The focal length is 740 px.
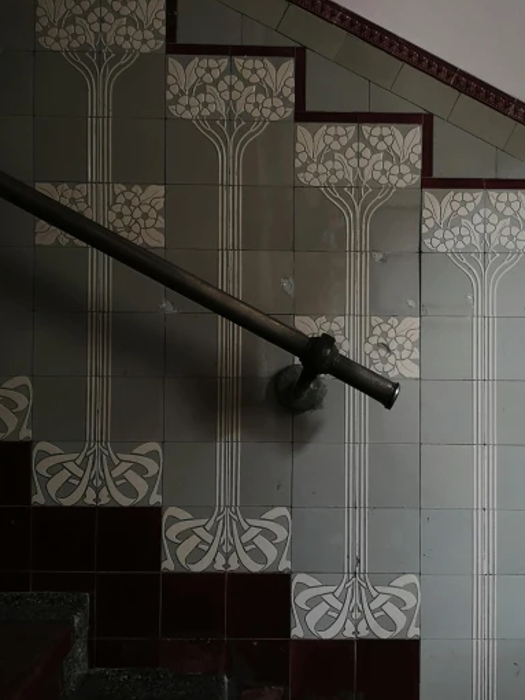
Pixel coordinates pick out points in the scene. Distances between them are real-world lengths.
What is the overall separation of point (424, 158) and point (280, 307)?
0.48 m

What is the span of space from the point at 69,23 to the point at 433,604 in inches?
61.9

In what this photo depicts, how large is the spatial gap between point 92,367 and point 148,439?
0.68ft

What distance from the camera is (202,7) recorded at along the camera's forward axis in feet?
5.62

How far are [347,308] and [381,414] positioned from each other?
0.25 m

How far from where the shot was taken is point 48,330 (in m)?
1.72

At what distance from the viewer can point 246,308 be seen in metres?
1.49

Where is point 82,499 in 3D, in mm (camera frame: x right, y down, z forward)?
(-407, 339, 1709)

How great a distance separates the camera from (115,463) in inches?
67.2

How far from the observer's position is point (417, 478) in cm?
170

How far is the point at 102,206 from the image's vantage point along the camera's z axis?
1709mm

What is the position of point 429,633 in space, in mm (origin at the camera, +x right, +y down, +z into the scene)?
(381, 645, 1696)

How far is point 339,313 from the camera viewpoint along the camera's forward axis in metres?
1.70

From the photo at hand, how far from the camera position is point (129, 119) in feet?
5.62

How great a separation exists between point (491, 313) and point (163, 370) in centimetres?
77

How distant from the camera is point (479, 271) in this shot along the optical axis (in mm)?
1705

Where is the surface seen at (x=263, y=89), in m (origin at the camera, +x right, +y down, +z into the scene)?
(0.00, -0.60, 1.71)

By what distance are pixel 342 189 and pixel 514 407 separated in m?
0.64
